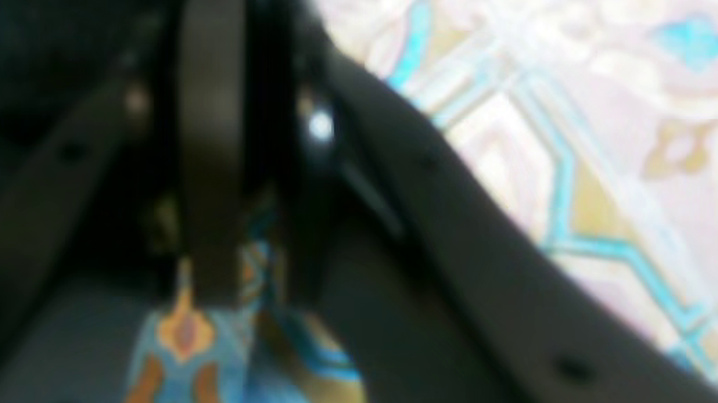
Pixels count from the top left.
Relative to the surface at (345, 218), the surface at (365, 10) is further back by 7.7 centimetres.
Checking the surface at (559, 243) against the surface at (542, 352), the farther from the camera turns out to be the surface at (559, 243).
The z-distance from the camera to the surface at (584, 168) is 17.4 centimetres.
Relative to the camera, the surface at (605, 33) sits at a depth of 17.4 centimetres.
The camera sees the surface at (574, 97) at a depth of 17.4 centimetres.
